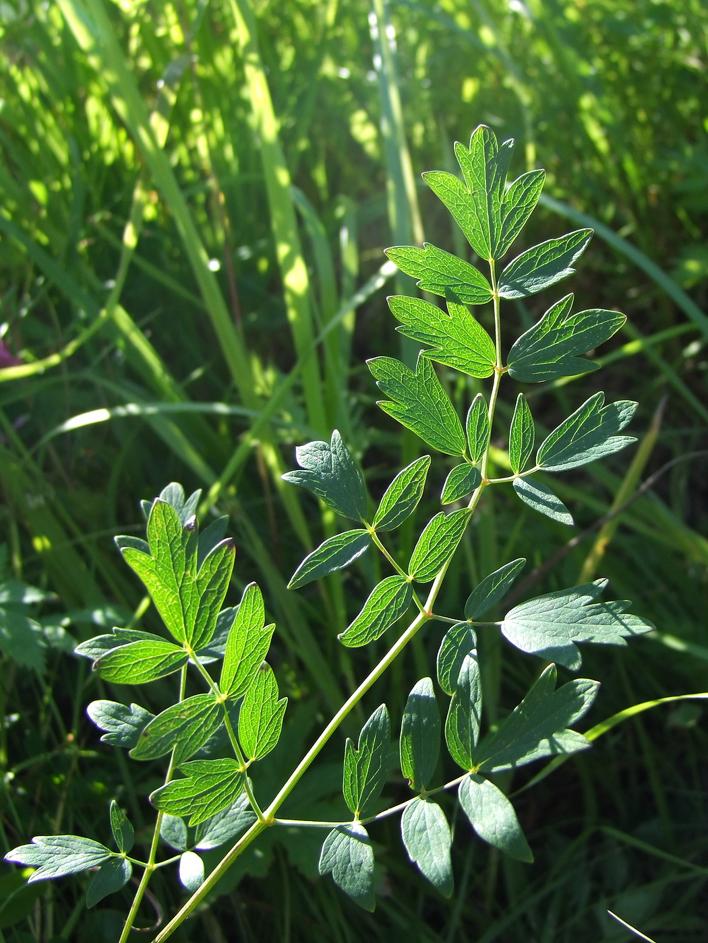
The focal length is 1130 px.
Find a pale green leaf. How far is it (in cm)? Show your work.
Location: (561, 342)
Endpoints: (509, 372), (617, 311)
Apparent size = √((617 - 509)² + (372 - 311)²) = 124 px
Physical size ≈ 3.1 cm
Distance = focal length · physical size / apparent size = 1130 · 3.1 / 124 = 28.2 cm
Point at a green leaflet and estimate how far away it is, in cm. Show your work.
Location: (569, 624)
Endpoints: (502, 630), (651, 622)
Apparent size = √((651 - 502)² + (630 - 622)²) = 149 px
Physical size ≈ 3.5 cm
Distance = focal length · physical size / apparent size = 1130 · 3.5 / 149 = 26.5 cm
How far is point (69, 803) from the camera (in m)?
0.380
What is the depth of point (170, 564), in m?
0.270
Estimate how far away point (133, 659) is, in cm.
27.0
